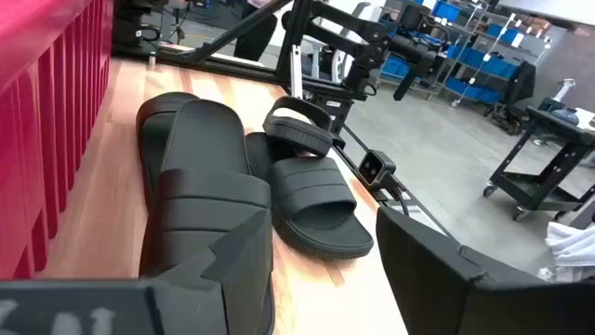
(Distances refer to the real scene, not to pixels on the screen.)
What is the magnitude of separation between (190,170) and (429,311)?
0.670ft

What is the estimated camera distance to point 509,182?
106.64 inches

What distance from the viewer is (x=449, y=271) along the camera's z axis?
0.06 m

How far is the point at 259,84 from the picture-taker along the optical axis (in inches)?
29.87

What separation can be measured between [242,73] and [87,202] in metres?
0.54

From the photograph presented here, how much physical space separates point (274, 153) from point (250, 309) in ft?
1.15

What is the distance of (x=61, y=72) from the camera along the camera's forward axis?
0.666 ft

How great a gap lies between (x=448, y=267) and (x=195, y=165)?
25.6 centimetres

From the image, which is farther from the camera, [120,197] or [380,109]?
[380,109]

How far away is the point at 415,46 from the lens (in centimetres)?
79.6

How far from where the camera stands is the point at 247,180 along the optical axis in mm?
248

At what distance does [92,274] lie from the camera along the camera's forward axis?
0.780ft

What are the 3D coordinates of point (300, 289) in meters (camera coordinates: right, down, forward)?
(0.001, 0.115, 0.288)

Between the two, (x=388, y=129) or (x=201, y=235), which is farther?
(x=388, y=129)

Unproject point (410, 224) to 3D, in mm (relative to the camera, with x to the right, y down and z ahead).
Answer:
(33, 16, 89)

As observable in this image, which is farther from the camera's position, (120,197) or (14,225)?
(120,197)

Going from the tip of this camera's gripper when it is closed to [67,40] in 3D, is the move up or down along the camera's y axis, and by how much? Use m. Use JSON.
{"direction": "up", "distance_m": 0.110}

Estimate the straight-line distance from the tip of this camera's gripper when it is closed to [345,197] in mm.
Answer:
232

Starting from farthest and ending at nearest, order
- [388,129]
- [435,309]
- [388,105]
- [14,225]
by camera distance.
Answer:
[388,105] → [388,129] → [14,225] → [435,309]

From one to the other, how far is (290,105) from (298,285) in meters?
0.27

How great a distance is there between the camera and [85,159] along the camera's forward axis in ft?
1.13

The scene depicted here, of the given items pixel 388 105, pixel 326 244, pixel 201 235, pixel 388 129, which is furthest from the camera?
pixel 388 105

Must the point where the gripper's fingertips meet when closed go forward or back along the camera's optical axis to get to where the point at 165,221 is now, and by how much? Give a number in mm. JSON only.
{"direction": "forward", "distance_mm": 110}

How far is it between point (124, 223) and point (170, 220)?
0.10m

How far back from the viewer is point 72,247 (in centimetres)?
25.2

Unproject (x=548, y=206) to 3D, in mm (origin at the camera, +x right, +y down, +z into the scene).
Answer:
(2157, 310, 2581)

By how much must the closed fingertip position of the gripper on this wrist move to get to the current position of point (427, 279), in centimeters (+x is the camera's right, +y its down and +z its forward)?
(2.1, 0.7, -3.7)
